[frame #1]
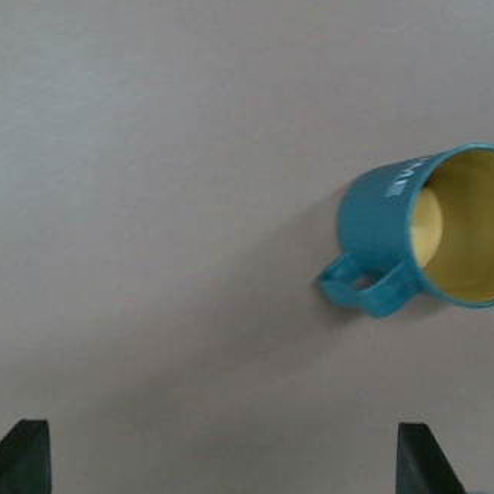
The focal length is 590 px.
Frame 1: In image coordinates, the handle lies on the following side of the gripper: right.
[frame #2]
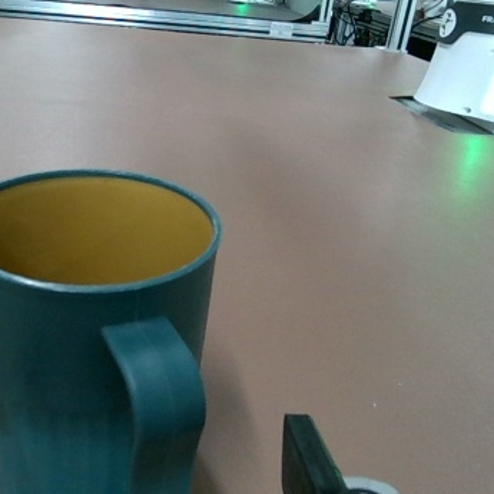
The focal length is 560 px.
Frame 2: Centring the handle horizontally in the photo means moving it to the right.
